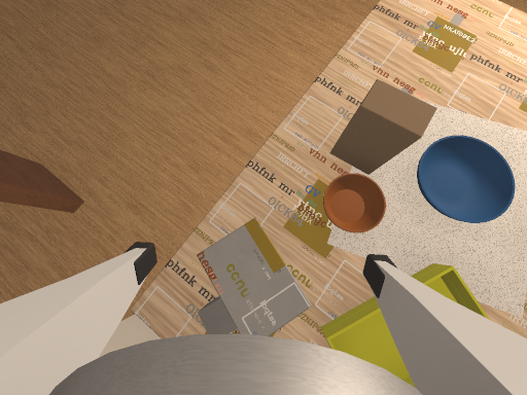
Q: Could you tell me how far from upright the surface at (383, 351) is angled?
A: 90 degrees.
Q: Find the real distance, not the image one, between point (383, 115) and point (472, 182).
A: 24.4 cm.
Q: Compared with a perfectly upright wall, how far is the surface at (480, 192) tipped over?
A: 58 degrees.
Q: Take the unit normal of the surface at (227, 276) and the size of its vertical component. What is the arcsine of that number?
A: 90 degrees.
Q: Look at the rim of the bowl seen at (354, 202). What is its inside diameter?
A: 8.7 cm.
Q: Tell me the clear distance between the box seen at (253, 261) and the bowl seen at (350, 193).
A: 9.2 cm.
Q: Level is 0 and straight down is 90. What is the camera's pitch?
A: 78 degrees.
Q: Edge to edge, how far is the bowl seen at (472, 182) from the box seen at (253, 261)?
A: 23.2 cm.
